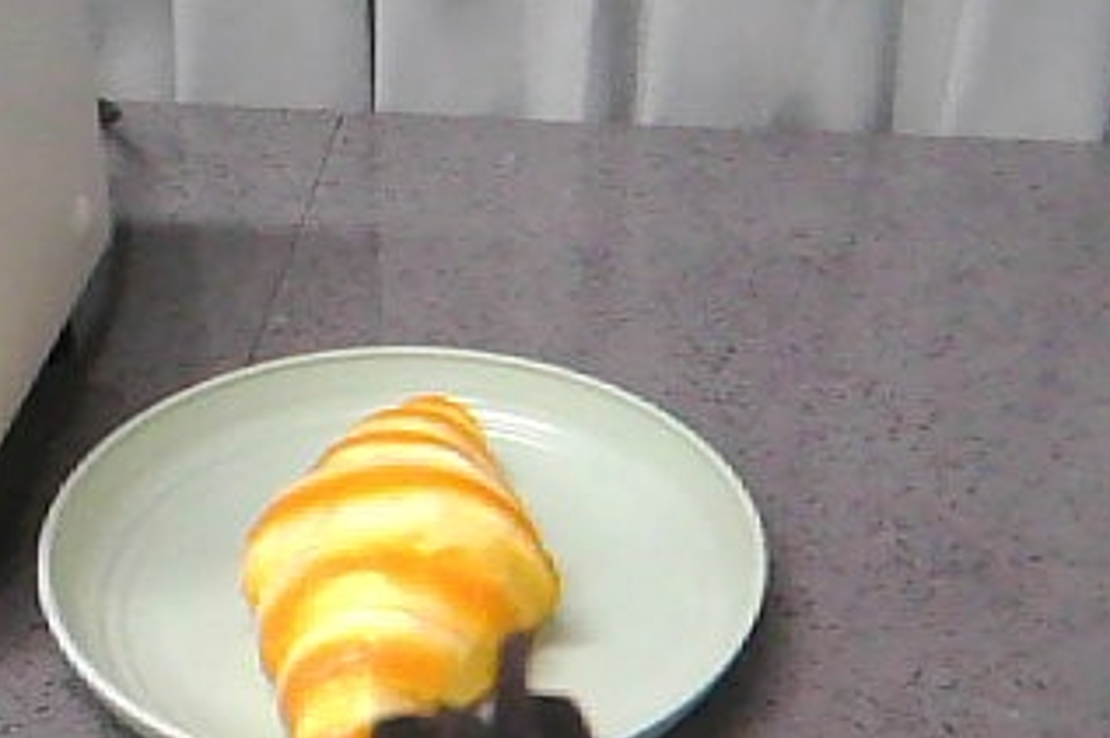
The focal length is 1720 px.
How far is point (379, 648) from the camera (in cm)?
41.5
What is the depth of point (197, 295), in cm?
64.7
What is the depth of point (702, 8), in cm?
76.7
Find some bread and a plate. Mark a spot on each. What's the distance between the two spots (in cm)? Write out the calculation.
Bread: at (397, 571), depth ≈ 42.8 cm
Plate: at (653, 536), depth ≈ 49.9 cm
Offset in the image plane ≈ 7.2 cm
Depth offset = 49.9 - 42.8 = 7.1 cm
Total distance = √(offset in the image plane² + depth offset²) = √(7.2² + 7.1²) = 10.1 cm
